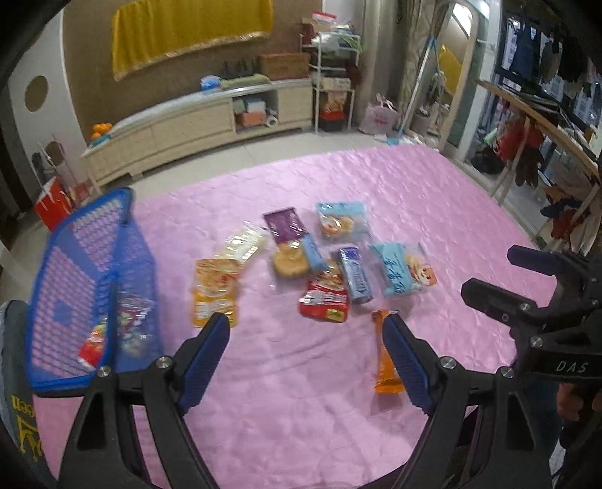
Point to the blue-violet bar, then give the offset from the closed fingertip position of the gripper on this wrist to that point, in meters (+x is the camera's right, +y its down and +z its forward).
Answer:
(355, 277), offset (0.065, -0.003, 0.154)

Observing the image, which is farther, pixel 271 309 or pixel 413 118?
pixel 413 118

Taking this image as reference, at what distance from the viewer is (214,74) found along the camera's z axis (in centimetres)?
123.5

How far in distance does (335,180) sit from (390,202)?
116 millimetres

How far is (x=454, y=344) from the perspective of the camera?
0.235 metres

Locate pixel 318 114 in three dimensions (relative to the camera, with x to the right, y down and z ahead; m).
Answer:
(0.109, -1.025, 1.503)

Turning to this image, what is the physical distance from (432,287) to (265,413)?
0.884 ft

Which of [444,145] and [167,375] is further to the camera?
[444,145]

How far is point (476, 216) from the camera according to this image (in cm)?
39.6

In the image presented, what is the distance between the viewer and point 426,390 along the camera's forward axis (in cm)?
6.0

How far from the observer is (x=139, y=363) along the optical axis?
154mm

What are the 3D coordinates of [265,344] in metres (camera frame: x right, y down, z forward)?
(-0.044, 0.105, 0.243)

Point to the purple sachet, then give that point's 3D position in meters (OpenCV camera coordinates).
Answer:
(284, 225), at (-0.030, -0.041, 0.352)

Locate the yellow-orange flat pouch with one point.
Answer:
(216, 292)

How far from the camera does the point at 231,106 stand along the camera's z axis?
1.225m

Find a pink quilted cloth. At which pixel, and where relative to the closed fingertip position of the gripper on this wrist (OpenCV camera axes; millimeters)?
(432, 196), offset (272, -154, 295)

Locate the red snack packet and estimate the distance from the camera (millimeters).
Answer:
[325, 299], 277 millimeters

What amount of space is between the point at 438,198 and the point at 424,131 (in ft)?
6.390

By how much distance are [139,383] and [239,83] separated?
161.8 cm

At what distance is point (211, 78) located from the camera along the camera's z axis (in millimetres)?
1098

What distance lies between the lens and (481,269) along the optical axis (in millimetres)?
308

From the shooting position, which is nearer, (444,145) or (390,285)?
(390,285)

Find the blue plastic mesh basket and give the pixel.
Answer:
(90, 286)
